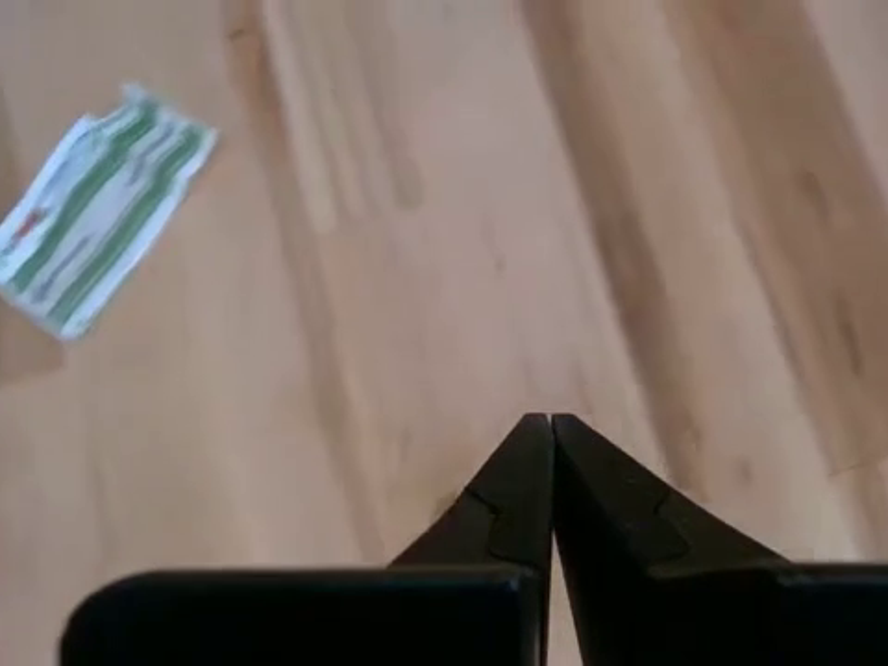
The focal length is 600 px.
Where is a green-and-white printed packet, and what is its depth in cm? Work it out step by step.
Pixel: (67, 246)
Edge pixels: (18, 308), (171, 108)
Size in the image = √((171 - 18)² + (308 - 108)²) = 252 px
Real size ≈ 8.8 cm
Depth = focal length × real size / size in the image = 600 × 8.8 / 252 = 21.0 cm
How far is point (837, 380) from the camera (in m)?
0.177
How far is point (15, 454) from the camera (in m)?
0.200
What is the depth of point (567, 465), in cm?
8.4
